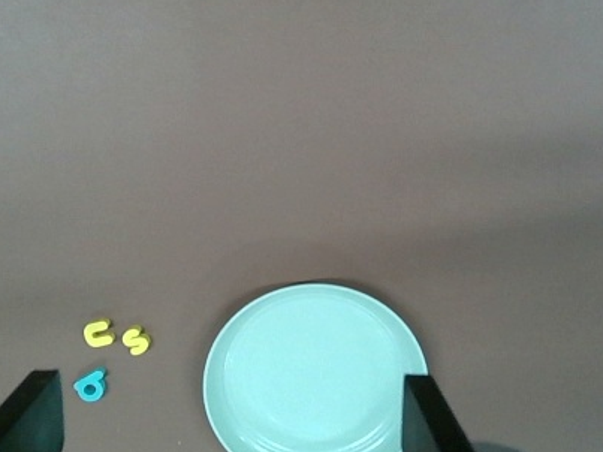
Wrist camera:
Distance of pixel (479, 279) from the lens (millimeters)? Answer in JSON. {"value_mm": 523}
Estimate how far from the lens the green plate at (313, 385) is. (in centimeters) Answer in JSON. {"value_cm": 54.4}
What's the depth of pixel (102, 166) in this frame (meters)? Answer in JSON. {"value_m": 0.492}
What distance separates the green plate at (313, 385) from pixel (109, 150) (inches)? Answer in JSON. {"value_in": 11.0}
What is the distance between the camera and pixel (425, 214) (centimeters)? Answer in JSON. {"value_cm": 50.7}
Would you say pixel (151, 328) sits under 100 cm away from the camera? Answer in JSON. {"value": true}
